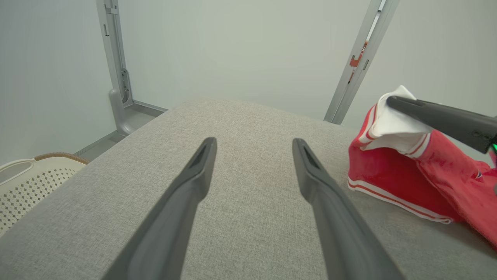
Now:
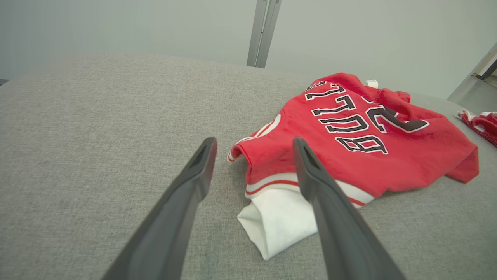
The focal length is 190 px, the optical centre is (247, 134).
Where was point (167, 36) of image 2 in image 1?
[262, 87]
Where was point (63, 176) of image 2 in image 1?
[221, 188]
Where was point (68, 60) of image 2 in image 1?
[206, 103]
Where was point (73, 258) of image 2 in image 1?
[232, 246]
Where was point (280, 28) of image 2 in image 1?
[364, 90]
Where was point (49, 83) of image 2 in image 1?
[199, 119]
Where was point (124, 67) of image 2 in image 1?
[244, 114]
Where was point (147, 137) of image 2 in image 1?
[270, 173]
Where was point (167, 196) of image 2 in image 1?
on the gripper
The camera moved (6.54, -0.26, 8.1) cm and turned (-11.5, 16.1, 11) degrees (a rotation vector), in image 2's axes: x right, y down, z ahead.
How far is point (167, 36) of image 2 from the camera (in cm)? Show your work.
Match in image 1: (262, 87)
Lens distortion: small
Without the rotation = (262, 87) rotated by (11.5, -16.1, -11) degrees = (193, 45)
Shift in x = 193 - 167 = 26 px
Pixels from centre = 193 - 247 = -54 px
Depth = (focal length * move right - pixels from centre * move ahead) / shift = (190 * 6.54 - (-54) * 8.1) / 26 = (1242.6 - (-437.4)) / 26 = 1680 / 26 = 64.6 cm
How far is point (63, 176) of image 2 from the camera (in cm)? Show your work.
Match in image 1: (221, 188)
Lens distortion: too large to triangulate
Estimated depth ~ 15.6 cm
